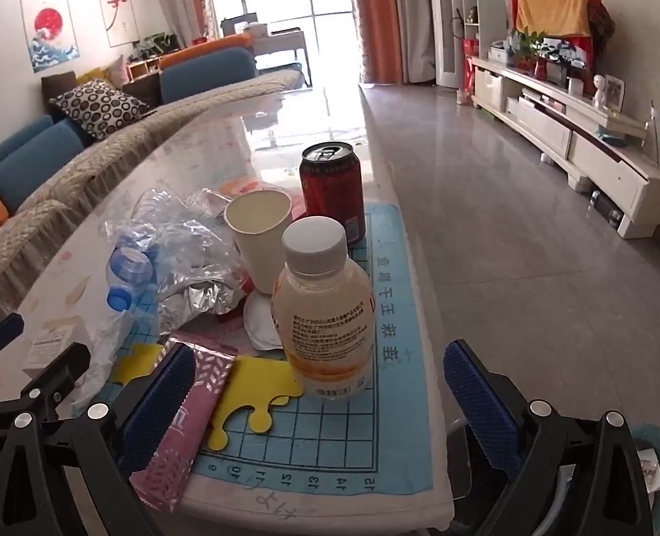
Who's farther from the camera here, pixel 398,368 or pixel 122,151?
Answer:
Pixel 122,151
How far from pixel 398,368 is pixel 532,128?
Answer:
1.88 m
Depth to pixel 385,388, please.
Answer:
0.23 m
